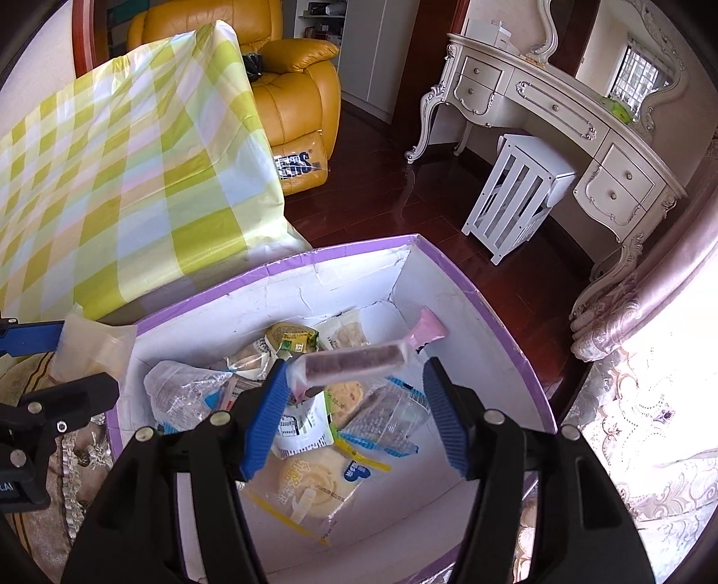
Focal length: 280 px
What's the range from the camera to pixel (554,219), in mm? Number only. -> 1248
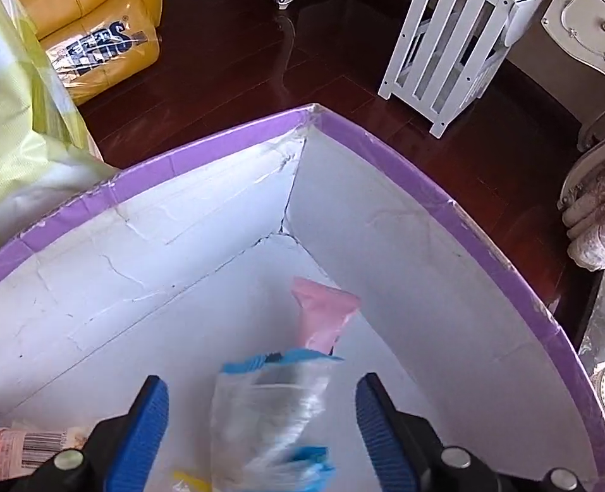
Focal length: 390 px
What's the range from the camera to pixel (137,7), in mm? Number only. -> 768
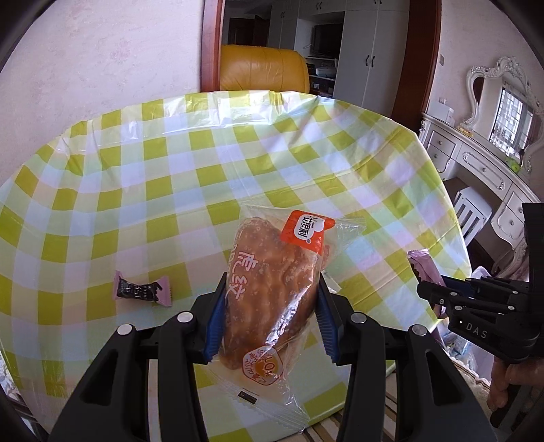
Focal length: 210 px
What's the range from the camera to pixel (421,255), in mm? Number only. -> 184
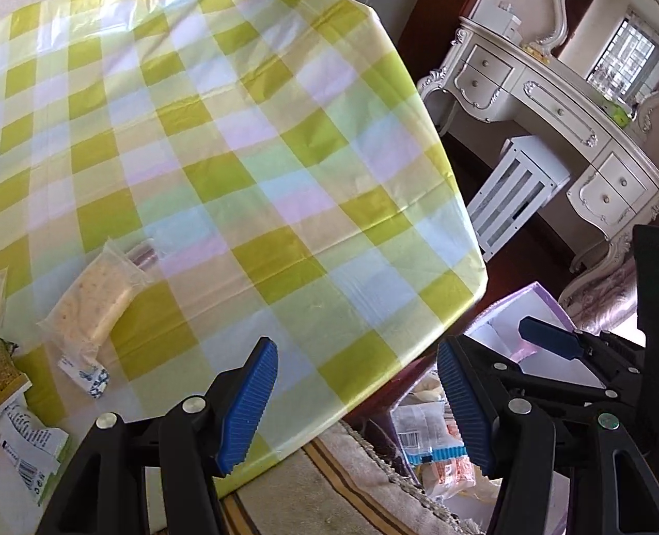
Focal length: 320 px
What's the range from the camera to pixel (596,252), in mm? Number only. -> 1265
